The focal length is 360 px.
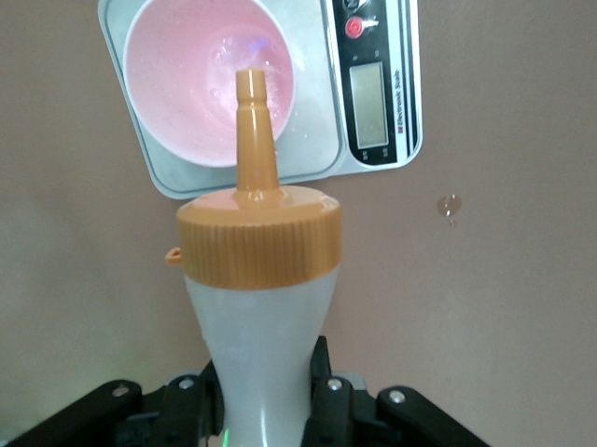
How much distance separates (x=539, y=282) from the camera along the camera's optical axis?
30.5 cm

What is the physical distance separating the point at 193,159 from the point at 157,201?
0.552 feet

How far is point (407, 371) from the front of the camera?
1.171 feet

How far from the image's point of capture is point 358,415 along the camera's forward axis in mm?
107

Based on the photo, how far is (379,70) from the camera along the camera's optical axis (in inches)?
9.39

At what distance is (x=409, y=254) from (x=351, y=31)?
180 mm

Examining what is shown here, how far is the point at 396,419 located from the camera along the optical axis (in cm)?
10.0

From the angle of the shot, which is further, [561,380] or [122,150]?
[561,380]

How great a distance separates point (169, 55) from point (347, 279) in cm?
22.7

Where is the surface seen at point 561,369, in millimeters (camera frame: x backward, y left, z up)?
(-335, -244, -136)

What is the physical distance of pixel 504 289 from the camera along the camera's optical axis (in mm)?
311

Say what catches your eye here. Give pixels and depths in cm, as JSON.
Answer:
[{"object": "sauce", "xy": [260, 279], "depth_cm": 9.2}]

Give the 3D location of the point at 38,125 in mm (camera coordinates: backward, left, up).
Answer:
(-302, 221, 84)

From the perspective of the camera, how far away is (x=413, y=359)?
35.1 centimetres

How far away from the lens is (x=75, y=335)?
0.391m

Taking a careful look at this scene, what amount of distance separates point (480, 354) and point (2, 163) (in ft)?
1.551

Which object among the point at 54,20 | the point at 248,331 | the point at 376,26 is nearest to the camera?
the point at 248,331

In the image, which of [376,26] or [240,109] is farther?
[376,26]
